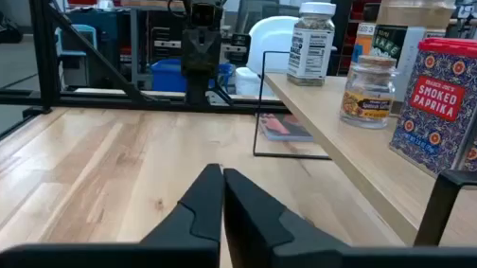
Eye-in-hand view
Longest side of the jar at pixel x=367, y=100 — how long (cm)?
Approx. 6.1 cm
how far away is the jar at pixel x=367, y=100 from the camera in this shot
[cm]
Approx. 26.6 cm
